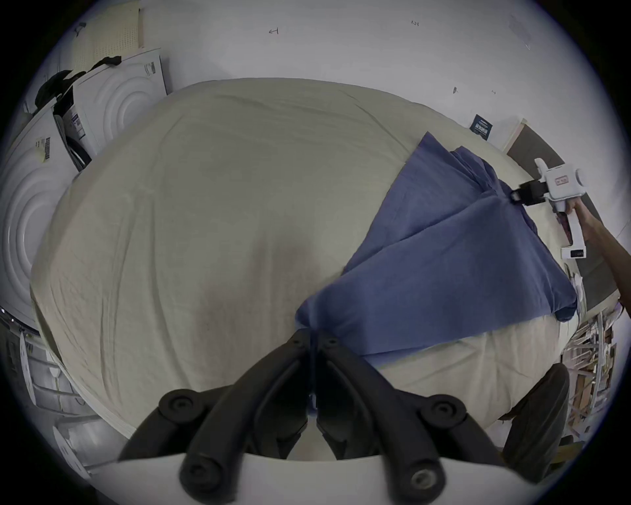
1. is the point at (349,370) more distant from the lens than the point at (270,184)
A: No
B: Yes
A
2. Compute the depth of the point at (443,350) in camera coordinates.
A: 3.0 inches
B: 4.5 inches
B
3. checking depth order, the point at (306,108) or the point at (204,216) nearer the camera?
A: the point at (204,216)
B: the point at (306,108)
A
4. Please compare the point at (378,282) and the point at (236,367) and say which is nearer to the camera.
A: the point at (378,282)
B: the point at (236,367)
B
